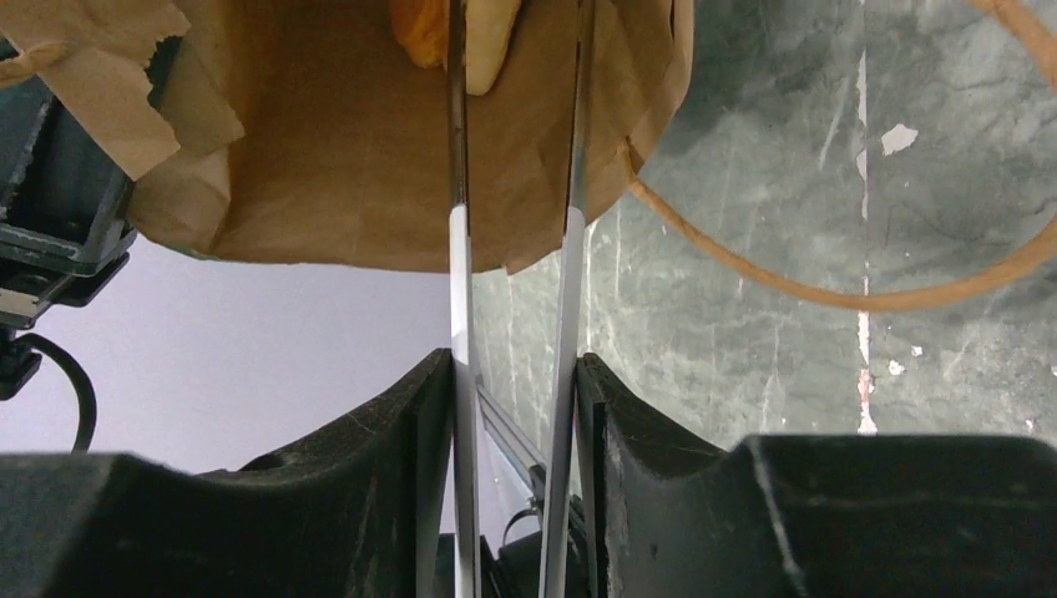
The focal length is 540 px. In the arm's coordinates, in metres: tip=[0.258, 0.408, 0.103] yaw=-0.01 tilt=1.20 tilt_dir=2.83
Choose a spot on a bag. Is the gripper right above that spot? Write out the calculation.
Bag: pixel (302, 180)
Spot straight below the gripper: (778, 294)
Error right in the image ≈ -0.115 m
Error up in the image ≈ 0.019 m
Image right, in the arm's axes = (cos(yaw), sin(yaw)) = (cos(-0.01), sin(-0.01)) = (1.000, -0.010)
Image up, in the arm's axes = (-sin(yaw), cos(yaw)) = (0.010, 1.000)
Move = error right × image right + error up × image up = -0.115 × (1.000, -0.010) + 0.019 × (0.010, 1.000) = (-0.115, 0.020) m
Goal = tip + move = (0.258, 0.408) + (-0.115, 0.020) = (0.143, 0.428) m
Length of the move = √((-0.115)² + 0.020²) = 0.117 m
Lined up (within 0.02 m)? 0.117 ≥ 0.02, so no
